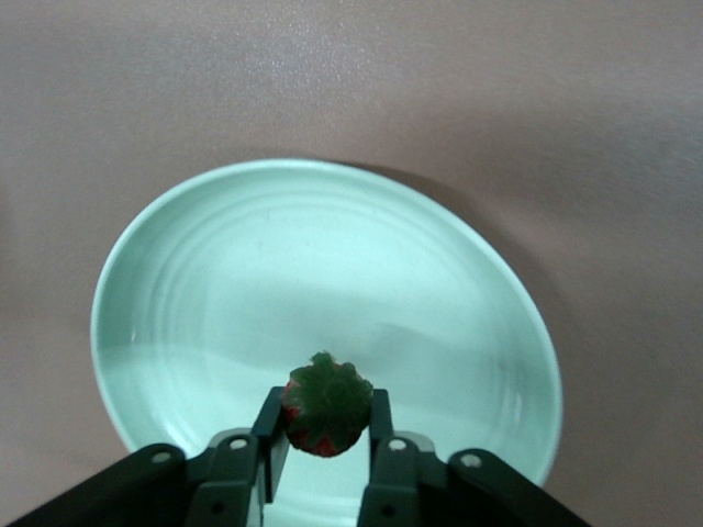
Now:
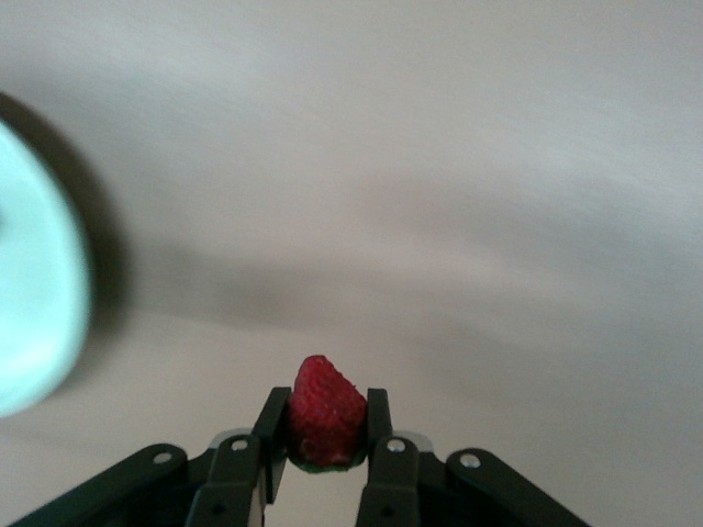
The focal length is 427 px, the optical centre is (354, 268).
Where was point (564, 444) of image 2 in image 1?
out of view
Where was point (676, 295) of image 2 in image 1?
out of view
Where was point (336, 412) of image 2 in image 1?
moved
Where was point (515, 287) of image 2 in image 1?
out of view
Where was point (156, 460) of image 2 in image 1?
on the gripper
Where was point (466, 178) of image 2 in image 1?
out of view
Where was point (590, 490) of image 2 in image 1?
out of view
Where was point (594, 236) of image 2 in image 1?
out of view
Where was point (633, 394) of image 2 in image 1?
out of view
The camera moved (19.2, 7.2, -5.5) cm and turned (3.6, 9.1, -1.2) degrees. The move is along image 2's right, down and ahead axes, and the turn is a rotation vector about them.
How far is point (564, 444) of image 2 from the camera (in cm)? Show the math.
Same point in image 1: out of view, so can't triangulate
Depth ≈ 27.1 cm
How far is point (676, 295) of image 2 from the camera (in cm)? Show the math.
Same point in image 1: out of view, so can't triangulate
Depth ≈ 24.0 cm
